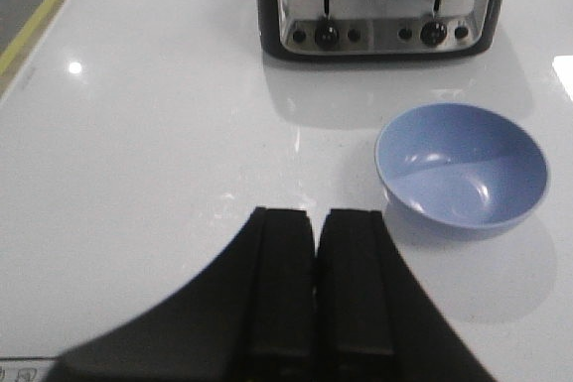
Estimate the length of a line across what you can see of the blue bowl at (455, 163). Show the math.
Physical size ≈ 13.1 cm
Edges: (377, 167), (546, 167)
Size in the image = 546 - 377 = 169 px
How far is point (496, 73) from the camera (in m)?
0.551
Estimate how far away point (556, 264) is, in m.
0.385
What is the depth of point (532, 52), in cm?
57.7
